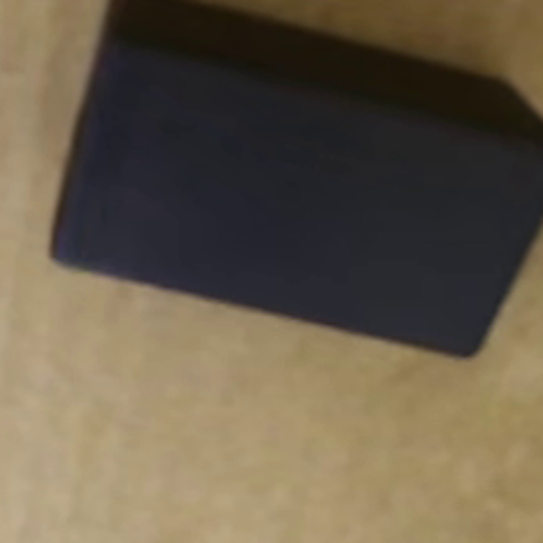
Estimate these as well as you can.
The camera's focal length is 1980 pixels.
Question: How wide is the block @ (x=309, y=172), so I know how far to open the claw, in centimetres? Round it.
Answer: 2 centimetres

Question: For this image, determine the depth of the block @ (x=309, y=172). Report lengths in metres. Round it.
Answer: 0.14 metres

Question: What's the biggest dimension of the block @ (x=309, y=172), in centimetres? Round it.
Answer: 3 centimetres

